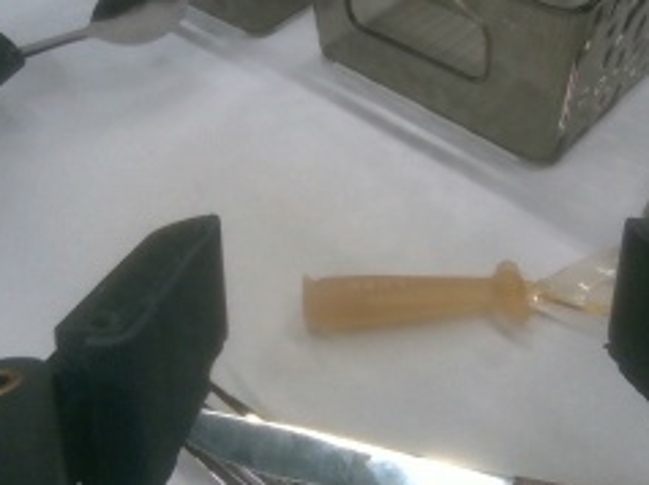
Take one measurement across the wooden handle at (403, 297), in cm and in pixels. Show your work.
Actual size ≈ 7.8 cm
Endpoints: (303, 303), (526, 290)
Size in pixels = √((526 - 303)² + (303 - 290)²) = 223 px
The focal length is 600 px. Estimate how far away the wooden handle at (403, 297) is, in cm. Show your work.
Depth = focal length · actual size / size in pixels = 600 · 7.8 / 223 = 21.0 cm
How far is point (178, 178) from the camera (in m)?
0.278
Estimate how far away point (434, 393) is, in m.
0.197
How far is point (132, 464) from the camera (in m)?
0.067
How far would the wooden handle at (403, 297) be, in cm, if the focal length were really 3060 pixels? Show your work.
Depth = focal length · actual size / size in pixels = 3060 · 7.8 / 223 = 107.0 cm
